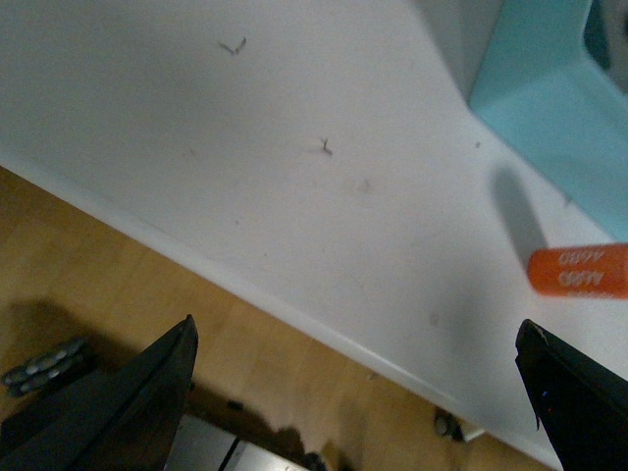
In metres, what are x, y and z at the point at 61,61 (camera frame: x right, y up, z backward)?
(-0.140, 0.100, -0.216)

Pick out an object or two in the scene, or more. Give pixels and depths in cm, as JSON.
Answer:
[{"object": "cylinder", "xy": [581, 272], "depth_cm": 31.5}, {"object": "wooden floor", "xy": [119, 295], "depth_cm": 95.8}]

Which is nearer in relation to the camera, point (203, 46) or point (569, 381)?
point (569, 381)

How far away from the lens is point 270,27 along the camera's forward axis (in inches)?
10.77

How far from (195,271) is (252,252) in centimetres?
3.7

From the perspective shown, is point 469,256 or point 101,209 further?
point 469,256

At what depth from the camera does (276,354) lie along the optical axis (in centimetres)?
116.3

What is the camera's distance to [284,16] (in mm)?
279

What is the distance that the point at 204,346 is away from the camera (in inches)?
42.13

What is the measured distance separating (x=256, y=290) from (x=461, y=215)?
188mm

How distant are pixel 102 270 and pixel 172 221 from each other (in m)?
0.84

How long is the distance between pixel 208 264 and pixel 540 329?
183mm

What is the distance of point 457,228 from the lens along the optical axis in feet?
1.06

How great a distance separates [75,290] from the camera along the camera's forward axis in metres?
0.92

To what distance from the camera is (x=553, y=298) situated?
36.7 cm

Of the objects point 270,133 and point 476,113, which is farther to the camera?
point 476,113

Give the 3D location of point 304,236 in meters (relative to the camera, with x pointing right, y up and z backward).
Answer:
(-0.006, 0.003, -0.265)

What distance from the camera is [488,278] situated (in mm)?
333
